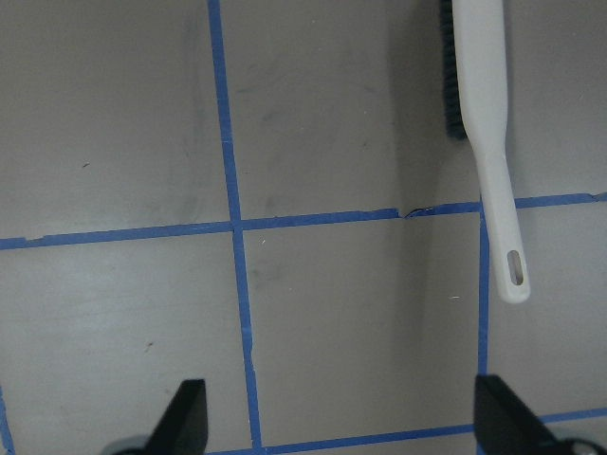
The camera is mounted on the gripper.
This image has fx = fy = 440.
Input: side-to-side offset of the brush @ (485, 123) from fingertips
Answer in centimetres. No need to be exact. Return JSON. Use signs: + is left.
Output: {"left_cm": -13}
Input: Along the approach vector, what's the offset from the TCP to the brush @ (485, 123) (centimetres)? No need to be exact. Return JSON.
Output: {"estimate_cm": 21}
